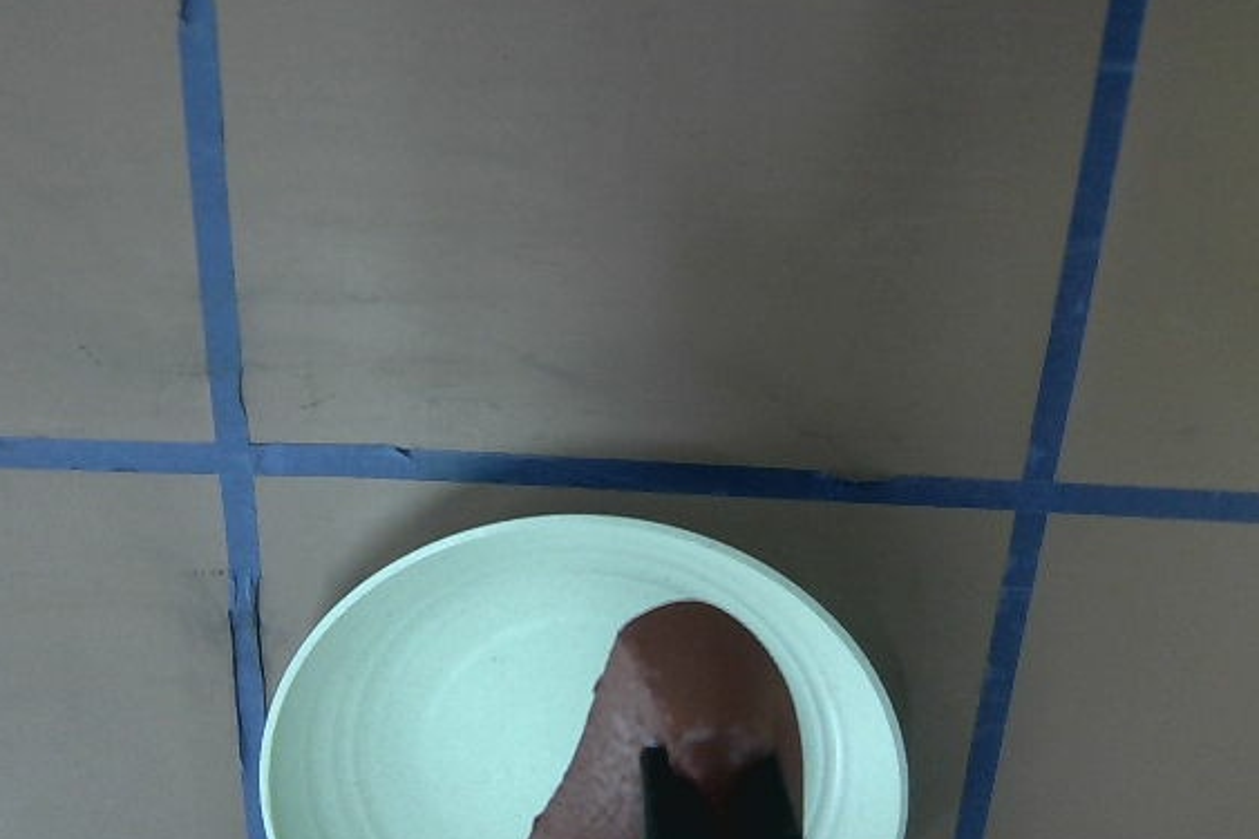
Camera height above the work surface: 11 inches.
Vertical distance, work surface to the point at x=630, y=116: 0 inches.
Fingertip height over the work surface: 6 inches.
